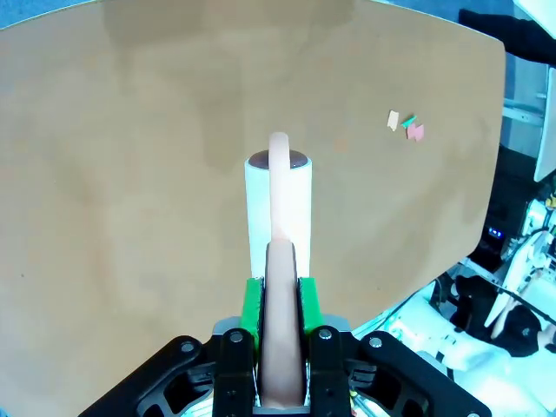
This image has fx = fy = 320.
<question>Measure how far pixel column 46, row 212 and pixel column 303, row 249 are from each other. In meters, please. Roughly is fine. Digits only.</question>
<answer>0.27</answer>
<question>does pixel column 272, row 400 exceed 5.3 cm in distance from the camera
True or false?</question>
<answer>True.</answer>
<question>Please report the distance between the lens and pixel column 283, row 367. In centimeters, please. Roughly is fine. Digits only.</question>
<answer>11</answer>
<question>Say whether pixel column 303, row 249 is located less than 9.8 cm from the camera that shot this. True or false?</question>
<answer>False.</answer>
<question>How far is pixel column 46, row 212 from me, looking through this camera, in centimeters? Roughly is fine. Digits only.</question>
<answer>26</answer>
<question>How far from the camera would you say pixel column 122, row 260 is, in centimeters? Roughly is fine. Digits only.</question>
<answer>33</answer>
